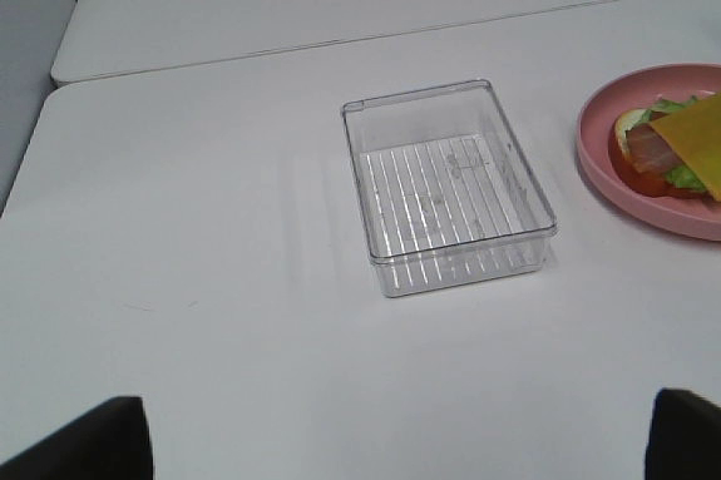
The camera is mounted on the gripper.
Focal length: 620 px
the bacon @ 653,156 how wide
31 millimetres
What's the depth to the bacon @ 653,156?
493 millimetres
